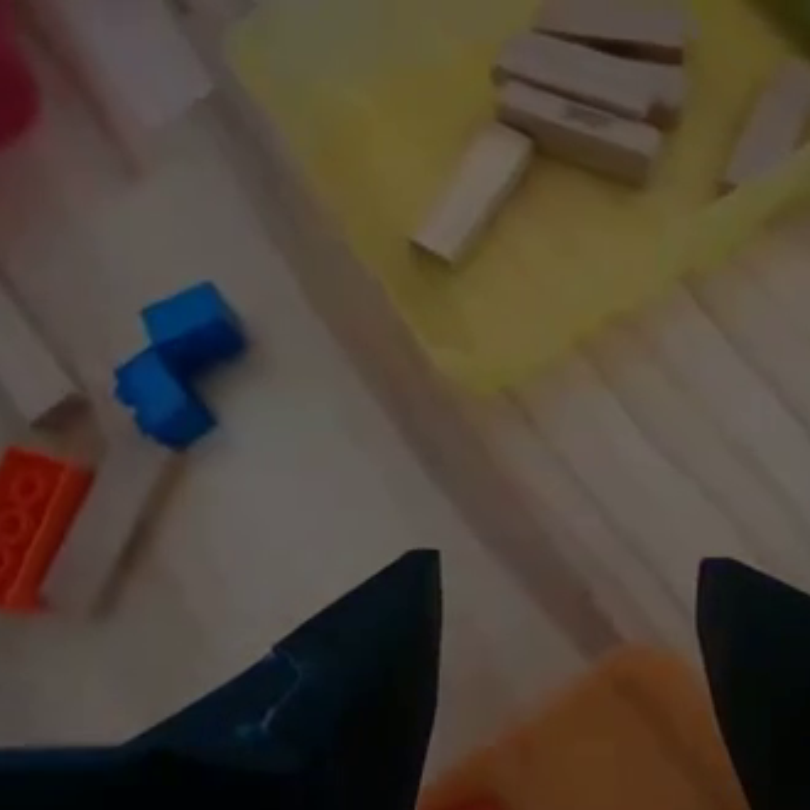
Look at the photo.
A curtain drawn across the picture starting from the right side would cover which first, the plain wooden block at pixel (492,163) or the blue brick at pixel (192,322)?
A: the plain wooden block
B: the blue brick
A
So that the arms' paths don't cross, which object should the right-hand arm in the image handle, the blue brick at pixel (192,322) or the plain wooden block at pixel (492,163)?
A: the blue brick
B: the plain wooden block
B
